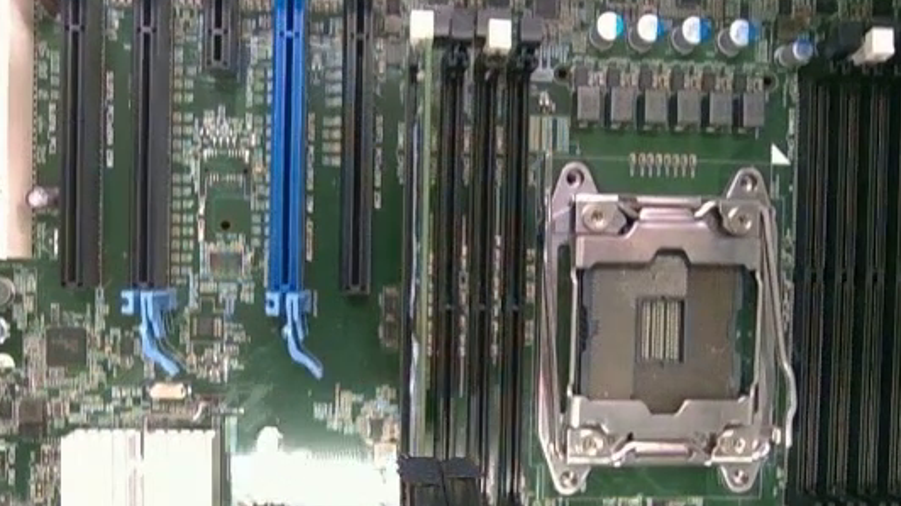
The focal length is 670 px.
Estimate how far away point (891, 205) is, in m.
0.211
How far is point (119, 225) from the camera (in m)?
0.201
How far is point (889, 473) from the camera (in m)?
0.212
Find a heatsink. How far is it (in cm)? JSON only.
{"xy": [136, 489], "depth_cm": 19.4}
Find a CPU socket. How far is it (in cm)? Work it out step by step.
Position in the image: (671, 330)
Edges: (666, 197), (666, 464)
Size in pixels = 464 - 197 = 267 px
Physical size ≈ 8.3 cm
Depth = focal length * physical size / size in pixels = 670 * 8.3 / 267 = 20.8 cm
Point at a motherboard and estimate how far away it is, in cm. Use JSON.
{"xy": [309, 170], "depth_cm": 20.4}
